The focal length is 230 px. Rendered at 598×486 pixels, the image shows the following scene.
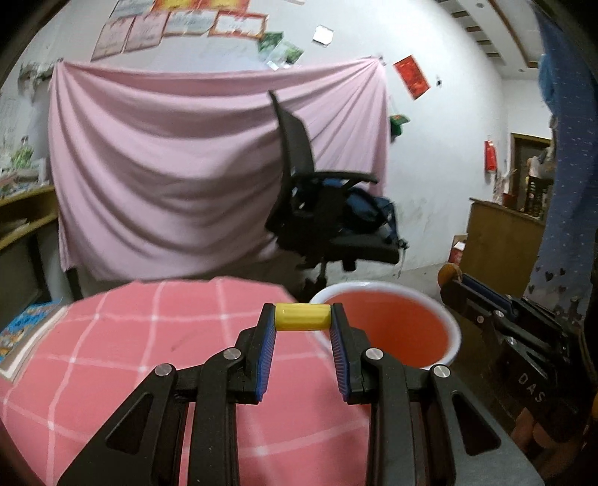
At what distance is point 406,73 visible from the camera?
1171 mm

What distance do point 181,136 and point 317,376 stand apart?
3.351 ft

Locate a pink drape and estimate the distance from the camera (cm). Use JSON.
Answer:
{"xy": [168, 180], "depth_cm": 82.0}

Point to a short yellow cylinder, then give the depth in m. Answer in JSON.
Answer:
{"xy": [303, 322], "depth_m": 0.111}

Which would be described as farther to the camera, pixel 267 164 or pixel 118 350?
pixel 267 164

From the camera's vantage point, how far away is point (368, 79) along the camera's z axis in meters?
1.043

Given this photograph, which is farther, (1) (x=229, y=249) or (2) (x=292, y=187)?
(1) (x=229, y=249)

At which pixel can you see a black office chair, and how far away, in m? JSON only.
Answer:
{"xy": [329, 209], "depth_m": 0.622}

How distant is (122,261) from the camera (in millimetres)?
801

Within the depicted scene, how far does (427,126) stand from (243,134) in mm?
1416

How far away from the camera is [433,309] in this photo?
39.7 centimetres

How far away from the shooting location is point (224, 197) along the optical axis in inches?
38.29

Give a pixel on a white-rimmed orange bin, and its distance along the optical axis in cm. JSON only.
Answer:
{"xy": [392, 329], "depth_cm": 46.6}

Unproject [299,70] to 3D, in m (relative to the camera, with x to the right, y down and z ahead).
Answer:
(0.001, -0.934, 0.903)

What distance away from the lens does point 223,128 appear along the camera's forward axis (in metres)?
0.875

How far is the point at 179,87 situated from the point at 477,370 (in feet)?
5.895

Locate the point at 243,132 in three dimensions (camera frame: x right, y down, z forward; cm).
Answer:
(-25.9, -54.9, 92.4)

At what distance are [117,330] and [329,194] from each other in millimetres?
569

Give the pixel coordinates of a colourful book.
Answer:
(22, 333)

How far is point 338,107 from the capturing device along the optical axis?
1057mm

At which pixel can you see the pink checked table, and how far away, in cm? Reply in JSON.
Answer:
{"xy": [131, 337], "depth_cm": 22.0}

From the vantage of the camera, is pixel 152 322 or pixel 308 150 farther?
pixel 308 150

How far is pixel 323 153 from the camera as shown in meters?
1.100
